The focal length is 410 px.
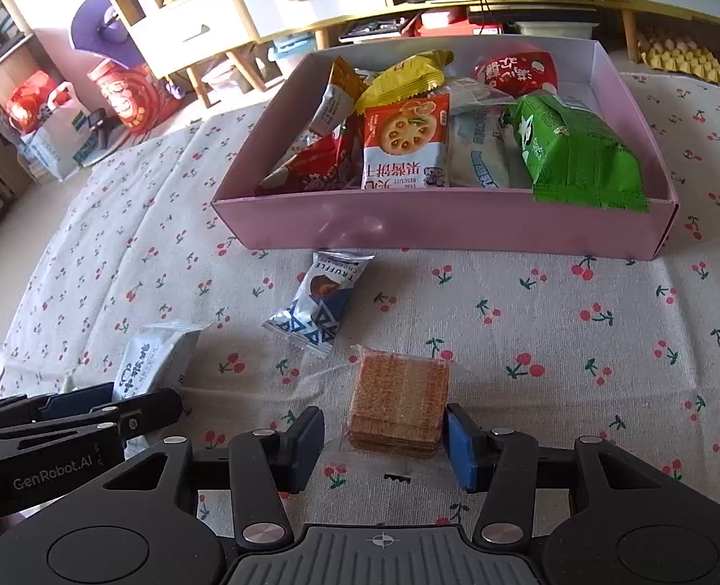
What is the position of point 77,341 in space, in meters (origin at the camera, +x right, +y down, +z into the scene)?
(-0.231, 0.036, 0.271)

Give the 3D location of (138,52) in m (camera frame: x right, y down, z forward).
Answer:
(-0.741, -0.802, 1.027)

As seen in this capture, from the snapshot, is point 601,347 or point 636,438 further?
point 601,347

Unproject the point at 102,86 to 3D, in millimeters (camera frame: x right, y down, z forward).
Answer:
(-948, -761, 1124)

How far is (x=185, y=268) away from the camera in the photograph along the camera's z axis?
0.27m

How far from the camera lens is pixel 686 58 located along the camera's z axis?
709mm

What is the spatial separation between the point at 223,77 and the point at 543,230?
1.25 meters

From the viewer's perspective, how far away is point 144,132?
1.28 metres

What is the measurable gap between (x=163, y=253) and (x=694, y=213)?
371mm

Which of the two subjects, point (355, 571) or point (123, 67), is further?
point (123, 67)

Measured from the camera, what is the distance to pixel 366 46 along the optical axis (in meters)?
0.30

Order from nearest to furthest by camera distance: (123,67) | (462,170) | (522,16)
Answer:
(462,170) → (522,16) → (123,67)

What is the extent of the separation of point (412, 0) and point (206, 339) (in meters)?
0.96

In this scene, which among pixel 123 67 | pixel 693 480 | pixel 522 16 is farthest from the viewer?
pixel 123 67

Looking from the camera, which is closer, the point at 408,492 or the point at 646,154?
the point at 408,492

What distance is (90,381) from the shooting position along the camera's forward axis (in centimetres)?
24.2

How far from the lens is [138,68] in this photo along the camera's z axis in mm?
1105

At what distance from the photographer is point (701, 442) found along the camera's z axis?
0.12m

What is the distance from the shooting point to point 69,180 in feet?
4.69

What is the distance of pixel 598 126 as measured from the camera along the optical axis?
16.4 cm

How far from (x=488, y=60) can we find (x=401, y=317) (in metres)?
0.22

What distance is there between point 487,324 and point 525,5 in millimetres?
954

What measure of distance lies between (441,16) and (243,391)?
3.339 ft
